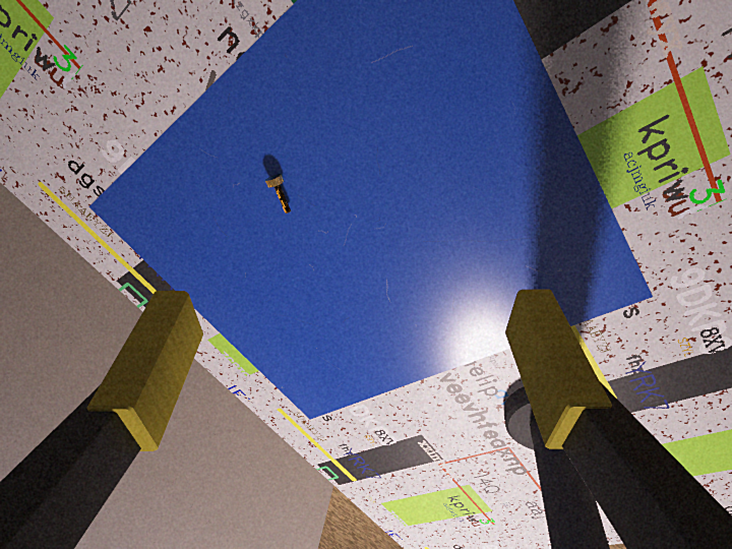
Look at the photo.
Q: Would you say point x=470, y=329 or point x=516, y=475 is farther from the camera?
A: point x=516, y=475
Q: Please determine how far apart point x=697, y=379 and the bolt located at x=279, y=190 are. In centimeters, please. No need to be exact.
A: 42 cm
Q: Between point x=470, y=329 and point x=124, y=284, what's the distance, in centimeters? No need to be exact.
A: 37 cm
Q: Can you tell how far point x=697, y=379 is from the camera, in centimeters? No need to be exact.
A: 38 cm
